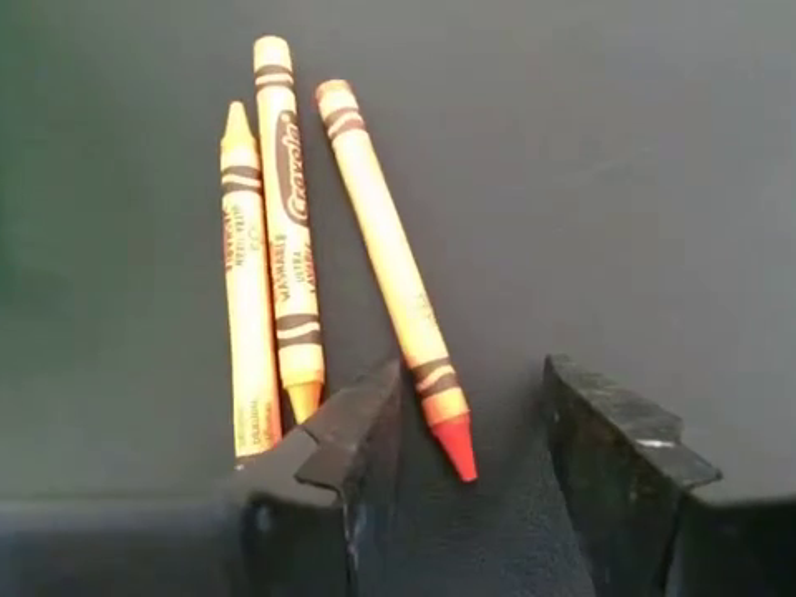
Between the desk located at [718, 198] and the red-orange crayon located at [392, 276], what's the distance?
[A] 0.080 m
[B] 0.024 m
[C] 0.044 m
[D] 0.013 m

[A]

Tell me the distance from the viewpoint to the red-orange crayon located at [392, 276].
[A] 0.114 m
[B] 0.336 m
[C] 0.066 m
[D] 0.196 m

[A]

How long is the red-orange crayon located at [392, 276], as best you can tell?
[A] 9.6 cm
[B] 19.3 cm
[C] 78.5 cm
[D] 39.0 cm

[A]

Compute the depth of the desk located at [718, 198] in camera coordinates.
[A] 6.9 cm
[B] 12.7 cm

[B]

